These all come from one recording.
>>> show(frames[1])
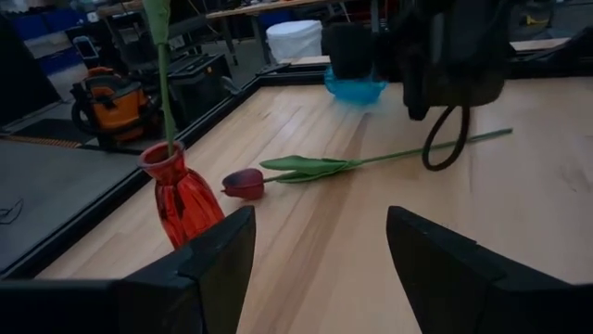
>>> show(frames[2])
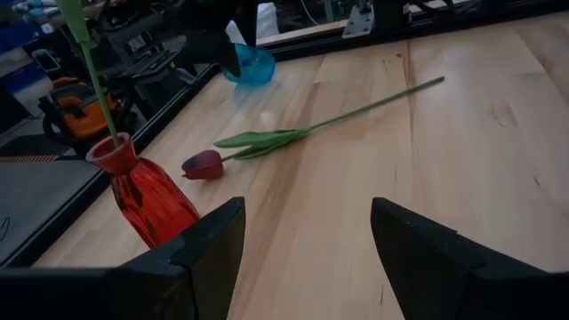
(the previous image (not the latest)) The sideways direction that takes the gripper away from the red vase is right.
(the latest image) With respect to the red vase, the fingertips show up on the right side of the frame.
